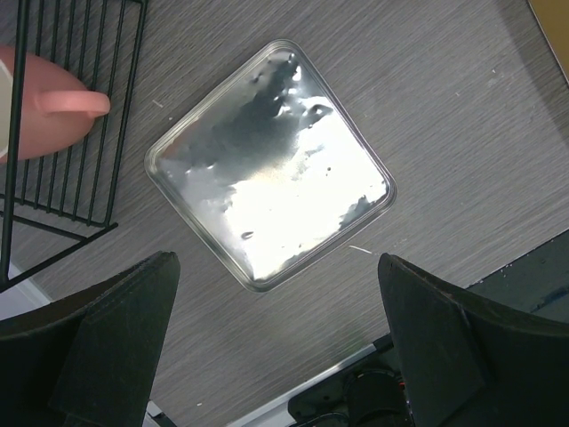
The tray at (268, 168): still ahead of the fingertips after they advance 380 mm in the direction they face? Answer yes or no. No
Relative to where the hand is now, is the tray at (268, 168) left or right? Left
